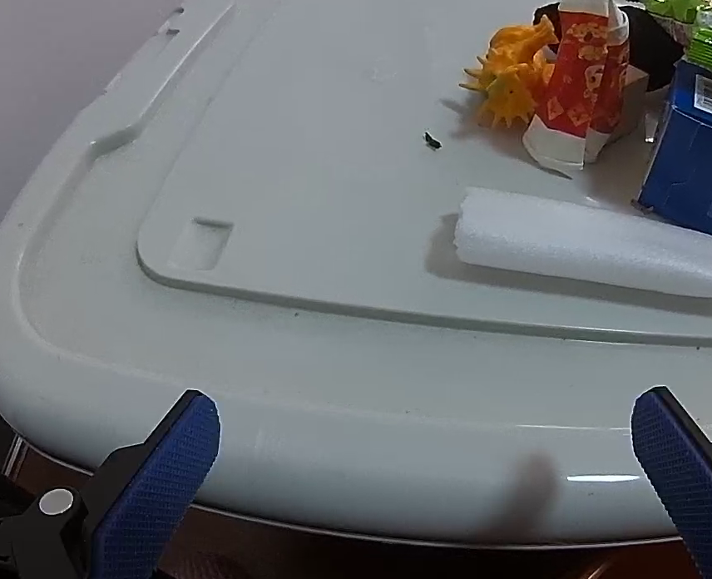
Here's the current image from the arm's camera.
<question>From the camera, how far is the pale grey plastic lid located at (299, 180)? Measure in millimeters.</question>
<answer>211 mm.</answer>
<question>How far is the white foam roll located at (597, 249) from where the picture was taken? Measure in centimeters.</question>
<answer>16.6 cm.</answer>
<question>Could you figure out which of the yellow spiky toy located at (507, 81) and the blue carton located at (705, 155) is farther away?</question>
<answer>The yellow spiky toy.</answer>
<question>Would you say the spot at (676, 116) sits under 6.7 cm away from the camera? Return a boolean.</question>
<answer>False</answer>
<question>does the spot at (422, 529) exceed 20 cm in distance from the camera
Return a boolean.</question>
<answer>False</answer>
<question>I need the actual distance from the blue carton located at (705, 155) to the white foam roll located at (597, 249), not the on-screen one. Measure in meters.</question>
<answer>0.067 m.</answer>
